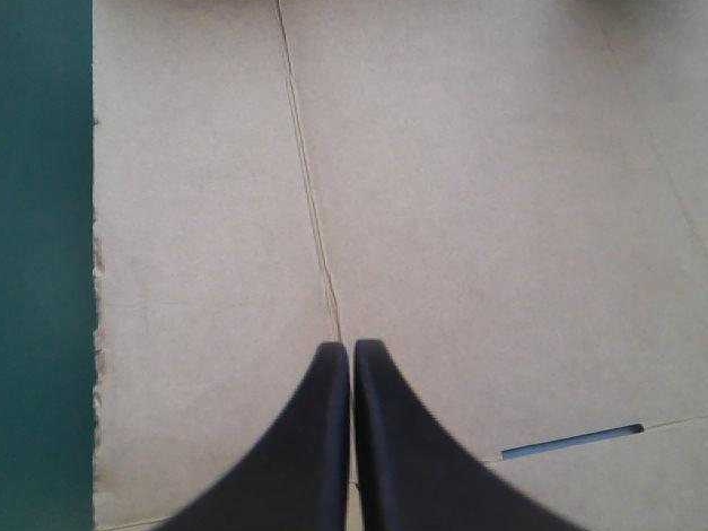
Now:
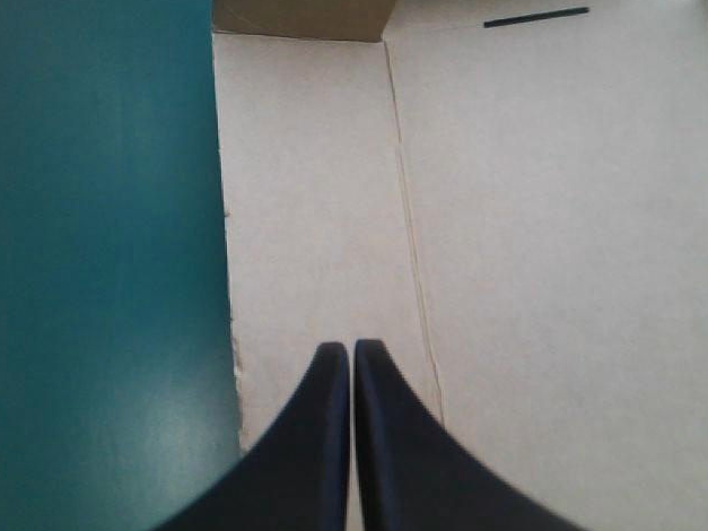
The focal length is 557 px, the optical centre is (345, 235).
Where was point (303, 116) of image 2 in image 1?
[189, 47]
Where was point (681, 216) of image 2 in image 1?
[561, 127]
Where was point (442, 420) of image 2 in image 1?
[337, 330]
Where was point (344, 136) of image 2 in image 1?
[232, 63]
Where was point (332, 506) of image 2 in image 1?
on the gripper
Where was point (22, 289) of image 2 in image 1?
out of view
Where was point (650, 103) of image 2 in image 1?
[522, 39]
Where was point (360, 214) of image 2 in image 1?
[248, 131]
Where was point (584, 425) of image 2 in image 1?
[490, 324]
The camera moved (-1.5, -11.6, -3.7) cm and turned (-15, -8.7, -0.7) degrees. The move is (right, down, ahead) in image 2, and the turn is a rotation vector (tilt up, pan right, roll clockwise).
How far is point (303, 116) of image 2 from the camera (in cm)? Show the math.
Match in image 1: (189, 47)
Lens distortion: small
With the camera's turn undone = (189, 47) rotated by (15, 8.7, 0.7) degrees = (266, -128)
Disparity in y = -128 - 116 = -244 px
Pixels from centre = -128 - 235 = -363 px
Depth = (focal length * move down - pixels from centre * move ahead) / disparity = (557 * (-11.6) - (-363) * (-3.7)) / (-244) = (-6461.2 - 1343.1) / (-244) = -7804.3 / (-244) = 32.0 cm
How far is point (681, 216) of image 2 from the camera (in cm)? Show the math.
Match in image 1: (561, 127)
Lens distortion: small
With the camera's turn undone = (561, 127) rotated by (15, 8.7, 0.7) degrees = (695, -49)
Disparity in y = -49 - 216 = -265 px
Pixels from centre = -49 - 235 = -284 px
Depth = (focal length * move down - pixels from centre * move ahead) / disparity = (557 * (-11.6) - (-284) * (-3.7)) / (-265) = (-6461.2 - 1050.8) / (-265) = -7512 / (-265) = 28.3 cm
